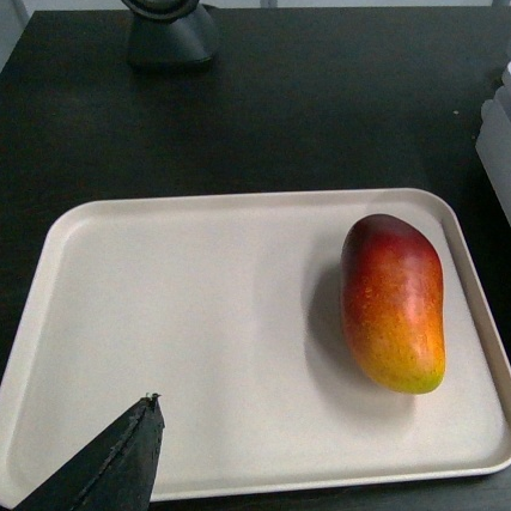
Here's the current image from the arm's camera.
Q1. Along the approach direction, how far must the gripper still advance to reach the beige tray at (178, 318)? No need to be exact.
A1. 19 centimetres

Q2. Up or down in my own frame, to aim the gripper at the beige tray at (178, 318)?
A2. Down

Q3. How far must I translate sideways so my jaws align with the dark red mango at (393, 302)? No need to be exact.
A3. Right: 4 centimetres

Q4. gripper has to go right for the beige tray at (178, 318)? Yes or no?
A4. No

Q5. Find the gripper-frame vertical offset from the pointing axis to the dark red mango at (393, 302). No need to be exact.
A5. Down: 7 centimetres

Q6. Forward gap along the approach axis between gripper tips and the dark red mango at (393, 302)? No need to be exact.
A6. 15 centimetres

